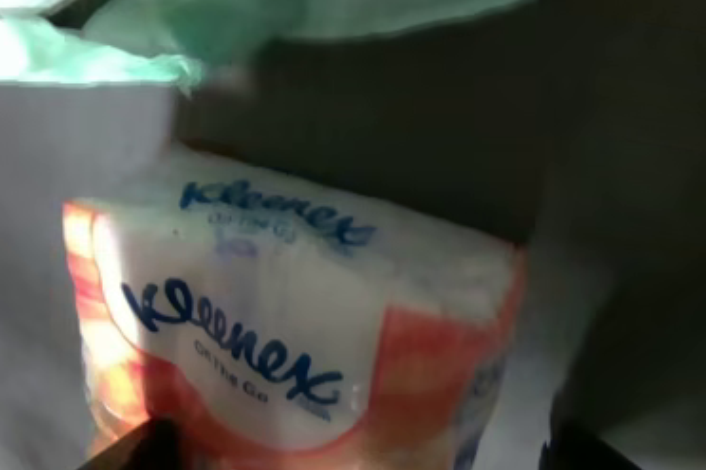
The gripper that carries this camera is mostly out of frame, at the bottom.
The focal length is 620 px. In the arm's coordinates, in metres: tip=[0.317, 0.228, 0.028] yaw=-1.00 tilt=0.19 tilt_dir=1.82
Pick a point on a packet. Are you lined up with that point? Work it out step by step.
Packet: pixel (297, 309)
Going straight down, the gripper lands at: (351, 453)
Offset right in the picture ≈ -0.003 m
Offset up in the picture ≈ 0.032 m
Picture right, in the arm's axes = (cos(yaw), sin(yaw)) = (cos(-1.00), sin(-1.00)) = (0.540, -0.841)
Picture up, in the arm's axes = (-sin(yaw), cos(yaw)) = (0.841, 0.540)
Move = offset right × picture right + offset up × picture up = -0.003 × (0.540, -0.841) + 0.032 × (0.841, 0.540) = (0.025, 0.020) m
New position = tip + move = (0.317, 0.228) + (0.025, 0.020) = (0.342, 0.248) m
Distance to move = √(0.025² + 0.020²) = 0.032 m
Lined up (within 0.02 m)? 0.032 ≥ 0.02, so no
